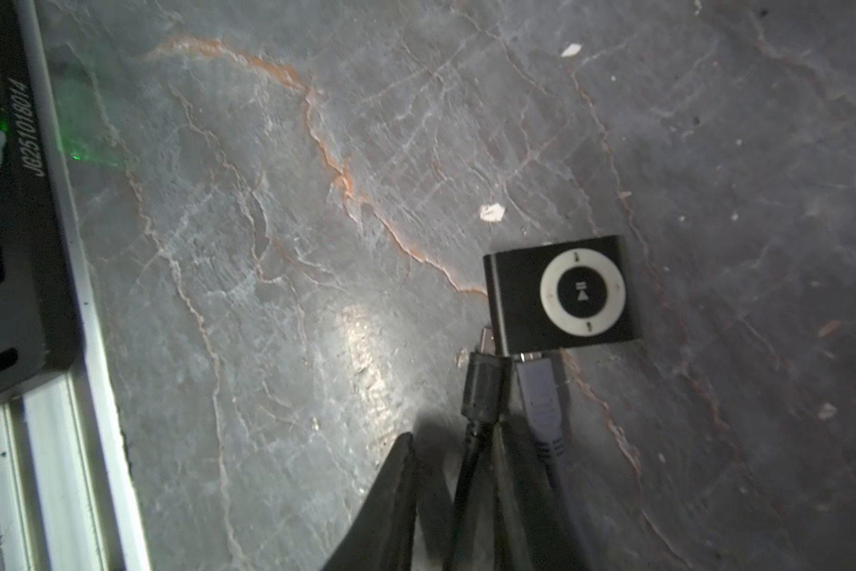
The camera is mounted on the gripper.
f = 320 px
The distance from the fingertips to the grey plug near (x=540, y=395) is 3 cm.
